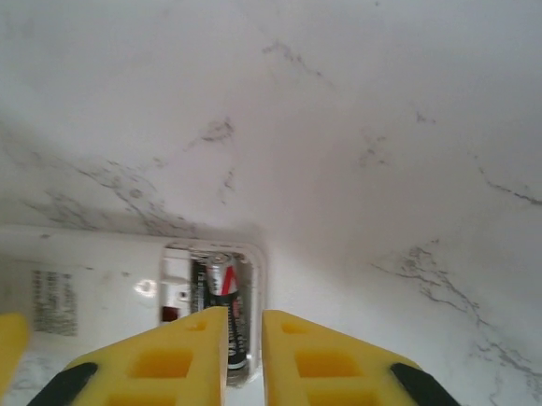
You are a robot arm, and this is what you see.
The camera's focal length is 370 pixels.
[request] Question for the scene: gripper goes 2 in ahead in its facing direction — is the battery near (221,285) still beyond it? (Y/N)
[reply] N.
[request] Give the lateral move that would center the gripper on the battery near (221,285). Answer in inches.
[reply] left 0.3
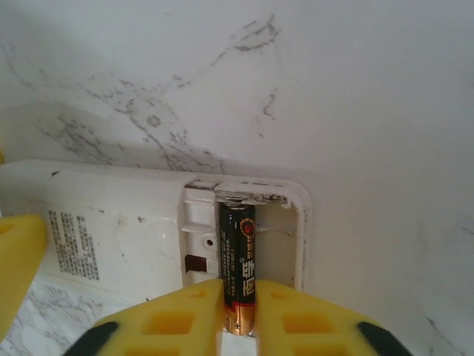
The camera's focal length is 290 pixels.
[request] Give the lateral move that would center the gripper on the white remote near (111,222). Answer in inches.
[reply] left 1.6
